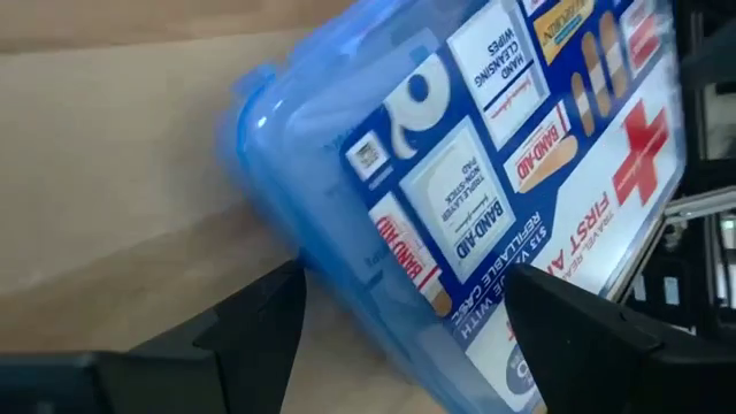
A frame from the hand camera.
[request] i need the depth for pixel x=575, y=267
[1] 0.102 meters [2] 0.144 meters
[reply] 2
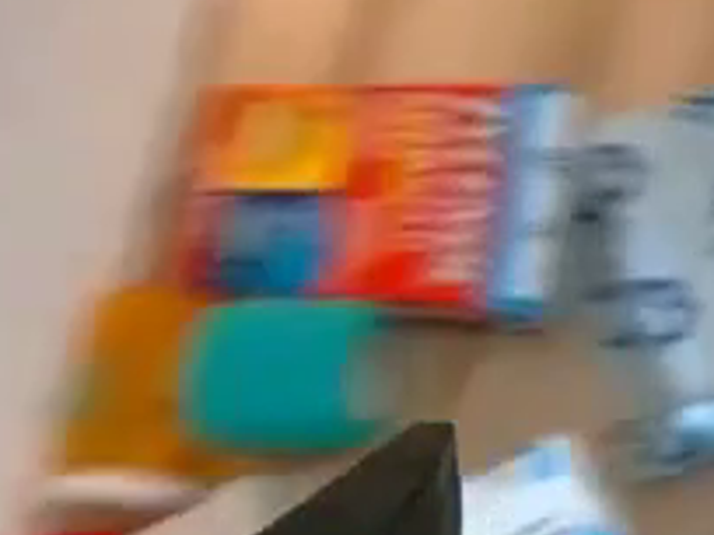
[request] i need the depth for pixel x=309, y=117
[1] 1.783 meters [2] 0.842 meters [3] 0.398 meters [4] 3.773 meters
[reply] 3
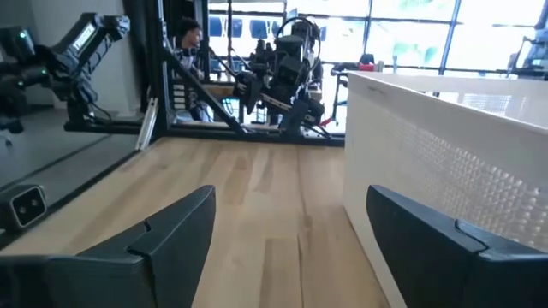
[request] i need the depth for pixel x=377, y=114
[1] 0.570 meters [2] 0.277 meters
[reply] 2
